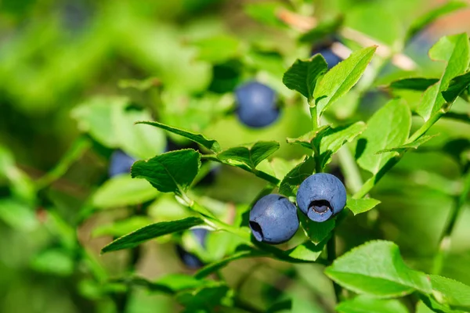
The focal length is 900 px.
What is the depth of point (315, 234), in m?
0.146
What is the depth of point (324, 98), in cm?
14.7
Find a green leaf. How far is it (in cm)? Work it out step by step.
Pixel: (377, 271)
Opposite edges: (327, 267), (429, 282)
Span in the image = √((429 - 327)² + (282 - 267)²) = 103 px
True span ≈ 1.7 cm
Depth = focal length · true span / span in the image = 900 · 1.7 / 103 = 14.9 cm
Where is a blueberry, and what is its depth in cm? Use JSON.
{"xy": [273, 219], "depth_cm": 14.6}
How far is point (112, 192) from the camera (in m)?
0.188
